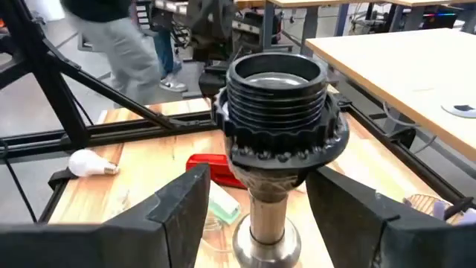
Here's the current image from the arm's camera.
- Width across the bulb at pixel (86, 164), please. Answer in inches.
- About 1.8 in, judging by the image.
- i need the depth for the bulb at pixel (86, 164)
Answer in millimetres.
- About 487 mm from the camera.
